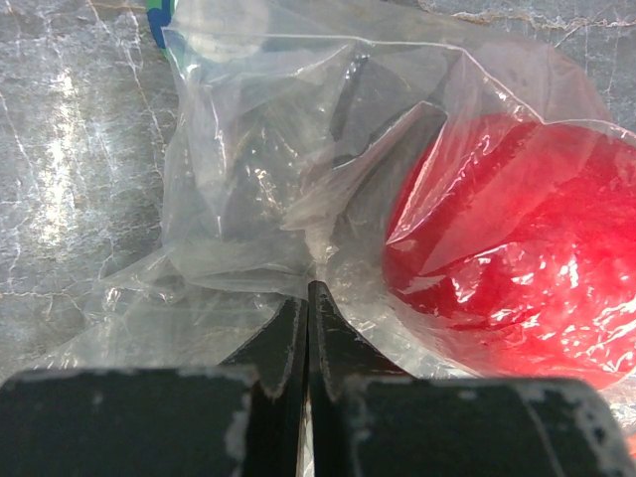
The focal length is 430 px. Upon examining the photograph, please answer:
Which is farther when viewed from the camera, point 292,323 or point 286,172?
point 286,172

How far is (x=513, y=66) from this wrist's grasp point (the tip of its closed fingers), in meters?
0.11

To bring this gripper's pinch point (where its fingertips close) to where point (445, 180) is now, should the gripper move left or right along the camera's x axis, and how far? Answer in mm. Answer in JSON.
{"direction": "right", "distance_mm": 37}

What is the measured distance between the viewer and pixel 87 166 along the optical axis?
0.394 ft

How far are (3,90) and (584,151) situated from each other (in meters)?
0.15

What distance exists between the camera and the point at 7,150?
0.370 feet

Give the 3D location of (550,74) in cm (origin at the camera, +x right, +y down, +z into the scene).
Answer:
(8.7, -6.2, 16.1)

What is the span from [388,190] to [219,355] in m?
0.08

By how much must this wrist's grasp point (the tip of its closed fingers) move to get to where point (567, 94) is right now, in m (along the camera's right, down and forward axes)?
(0.100, -0.075, 0.017)

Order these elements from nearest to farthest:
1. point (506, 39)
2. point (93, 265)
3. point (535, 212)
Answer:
point (535, 212) < point (93, 265) < point (506, 39)

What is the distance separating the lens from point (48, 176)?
0.386ft

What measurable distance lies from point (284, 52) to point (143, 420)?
0.12 metres

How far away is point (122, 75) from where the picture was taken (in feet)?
0.38

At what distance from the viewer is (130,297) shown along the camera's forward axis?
133 millimetres

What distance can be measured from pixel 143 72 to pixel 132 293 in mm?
66

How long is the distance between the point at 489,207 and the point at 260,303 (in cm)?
8.0

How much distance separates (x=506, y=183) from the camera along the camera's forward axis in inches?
4.25

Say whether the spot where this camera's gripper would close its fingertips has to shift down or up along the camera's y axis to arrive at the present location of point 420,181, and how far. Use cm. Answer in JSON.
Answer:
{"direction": "up", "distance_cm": 3.5}

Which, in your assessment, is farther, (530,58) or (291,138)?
(530,58)

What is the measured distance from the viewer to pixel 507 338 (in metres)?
0.11

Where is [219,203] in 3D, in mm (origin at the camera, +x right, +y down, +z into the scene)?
(-30, -11, 132)

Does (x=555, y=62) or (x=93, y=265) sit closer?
(x=93, y=265)

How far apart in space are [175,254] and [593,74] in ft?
0.56

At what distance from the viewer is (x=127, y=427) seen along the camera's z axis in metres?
0.03

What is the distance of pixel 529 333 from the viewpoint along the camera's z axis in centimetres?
10.7

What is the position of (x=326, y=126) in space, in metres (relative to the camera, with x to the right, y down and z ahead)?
(0.003, -0.036, 0.138)

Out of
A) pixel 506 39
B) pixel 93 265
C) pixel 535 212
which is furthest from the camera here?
pixel 506 39
